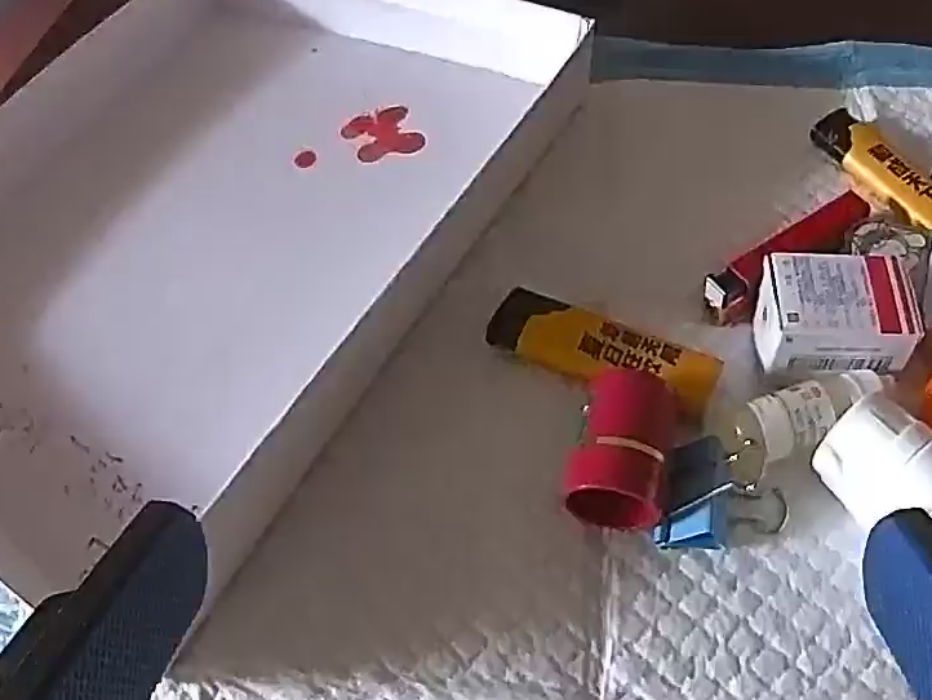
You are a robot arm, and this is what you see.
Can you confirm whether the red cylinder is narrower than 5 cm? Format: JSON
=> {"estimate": true}
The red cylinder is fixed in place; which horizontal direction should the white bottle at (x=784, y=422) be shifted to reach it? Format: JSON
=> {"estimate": "left"}
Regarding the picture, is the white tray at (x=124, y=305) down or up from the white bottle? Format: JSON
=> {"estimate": "up"}
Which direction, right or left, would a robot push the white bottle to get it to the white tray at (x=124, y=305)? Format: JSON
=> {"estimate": "left"}
